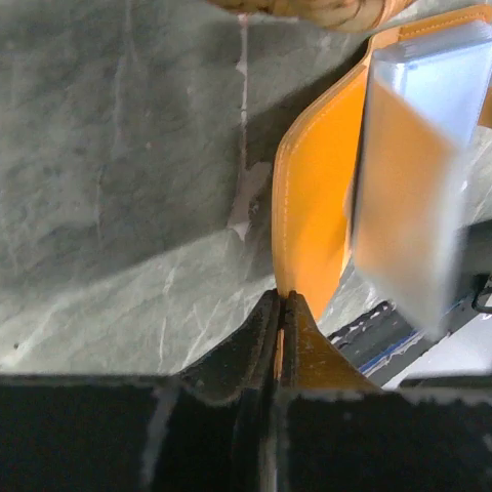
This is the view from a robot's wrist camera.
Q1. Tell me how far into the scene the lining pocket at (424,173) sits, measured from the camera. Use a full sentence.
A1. The picture puts the lining pocket at (424,173) at a depth of 5.7 in.

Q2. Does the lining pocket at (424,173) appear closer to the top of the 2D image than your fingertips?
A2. Yes.

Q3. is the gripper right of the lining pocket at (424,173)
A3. No

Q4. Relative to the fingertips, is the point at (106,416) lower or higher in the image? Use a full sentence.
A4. In the image, the point at (106,416) appears lower than the fingertips.

